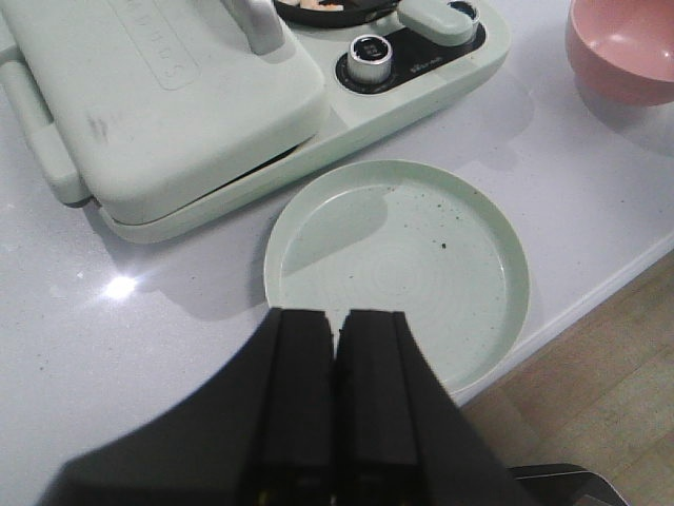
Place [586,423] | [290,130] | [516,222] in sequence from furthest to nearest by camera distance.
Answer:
[586,423]
[516,222]
[290,130]

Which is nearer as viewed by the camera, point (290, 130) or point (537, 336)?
point (290, 130)

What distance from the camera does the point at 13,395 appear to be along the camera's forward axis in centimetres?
33.3

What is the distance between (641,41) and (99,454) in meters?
0.57

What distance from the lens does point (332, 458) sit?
7.2cm

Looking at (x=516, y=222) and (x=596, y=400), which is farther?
(x=596, y=400)

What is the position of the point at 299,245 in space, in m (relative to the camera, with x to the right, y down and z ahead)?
(-0.029, 0.012, 0.383)

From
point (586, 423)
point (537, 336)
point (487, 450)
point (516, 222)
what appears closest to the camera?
point (487, 450)

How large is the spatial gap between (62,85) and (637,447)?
1156 millimetres

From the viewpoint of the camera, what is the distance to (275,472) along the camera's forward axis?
7.1 centimetres

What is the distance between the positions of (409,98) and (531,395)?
0.90m

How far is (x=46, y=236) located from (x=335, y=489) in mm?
387

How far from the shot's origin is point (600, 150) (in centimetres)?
44.1

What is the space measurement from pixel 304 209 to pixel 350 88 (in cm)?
9.7

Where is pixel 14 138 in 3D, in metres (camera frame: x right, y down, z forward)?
(-0.271, -0.076, 0.436)

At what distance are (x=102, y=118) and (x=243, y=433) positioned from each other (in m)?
0.30

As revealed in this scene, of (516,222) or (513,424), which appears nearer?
(516,222)

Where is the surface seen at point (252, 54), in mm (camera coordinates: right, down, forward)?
(-56, -115, 340)

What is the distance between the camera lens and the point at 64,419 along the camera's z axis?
0.33m

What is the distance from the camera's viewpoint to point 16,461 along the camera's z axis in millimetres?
314

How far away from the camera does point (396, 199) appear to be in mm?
406

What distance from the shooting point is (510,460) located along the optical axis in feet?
3.34

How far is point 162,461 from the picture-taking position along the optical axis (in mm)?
65
